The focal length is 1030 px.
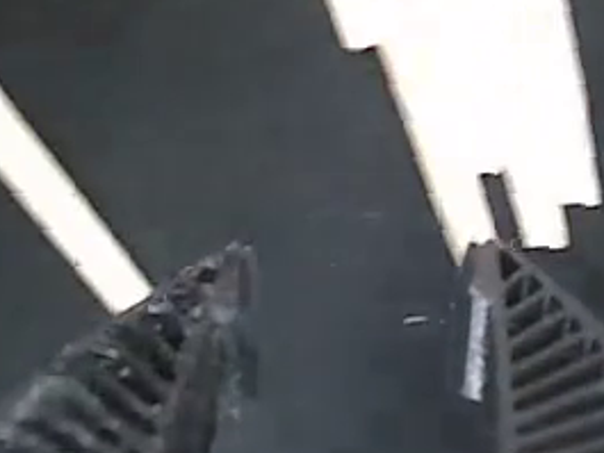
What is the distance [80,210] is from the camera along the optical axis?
0.601 feet

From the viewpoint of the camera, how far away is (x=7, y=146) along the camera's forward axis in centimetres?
18.0

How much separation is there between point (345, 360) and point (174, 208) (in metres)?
0.04

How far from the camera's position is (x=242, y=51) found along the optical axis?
0.18 meters

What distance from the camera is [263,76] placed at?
7.11 inches

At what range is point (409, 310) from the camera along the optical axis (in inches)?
7.59

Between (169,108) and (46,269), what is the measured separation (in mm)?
36

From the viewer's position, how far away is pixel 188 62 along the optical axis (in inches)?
7.05

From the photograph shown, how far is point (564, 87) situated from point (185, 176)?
7.0 cm

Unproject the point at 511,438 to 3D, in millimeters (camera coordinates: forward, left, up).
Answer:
(100, -20, -20)

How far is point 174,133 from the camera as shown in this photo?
7.15 inches

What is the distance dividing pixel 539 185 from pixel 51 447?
0.12m

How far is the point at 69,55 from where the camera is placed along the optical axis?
6.97 inches

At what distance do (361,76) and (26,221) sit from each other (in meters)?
0.06

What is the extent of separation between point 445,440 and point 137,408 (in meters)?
0.11

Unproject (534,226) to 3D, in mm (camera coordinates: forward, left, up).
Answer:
(191, -43, 0)

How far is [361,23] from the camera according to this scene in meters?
0.18

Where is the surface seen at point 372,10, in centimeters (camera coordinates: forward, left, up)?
(17.9, -1.2, 3.8)
